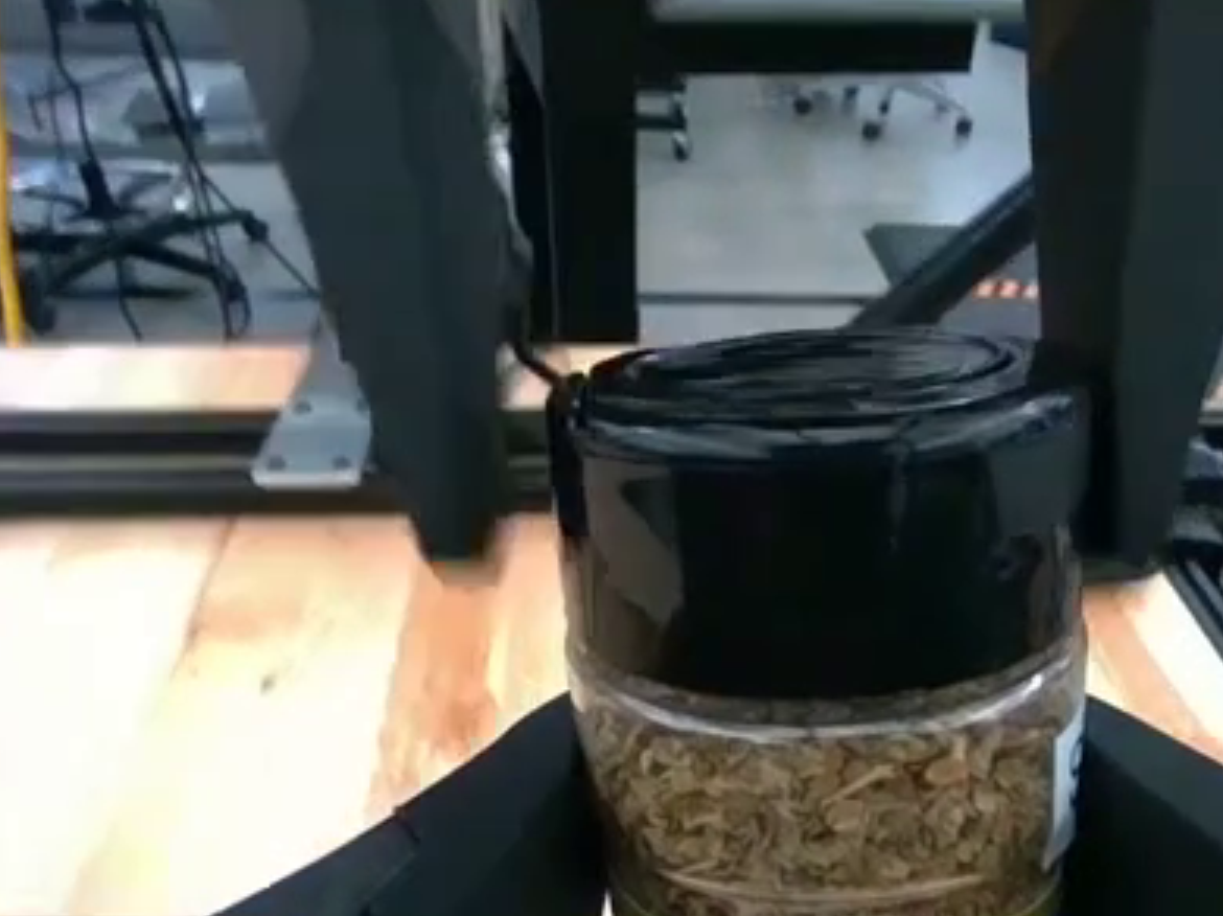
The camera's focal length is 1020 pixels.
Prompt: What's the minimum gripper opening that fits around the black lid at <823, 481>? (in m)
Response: Roughly 0.038 m.

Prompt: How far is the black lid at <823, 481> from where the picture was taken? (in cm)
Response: About 6.7 cm from the camera.

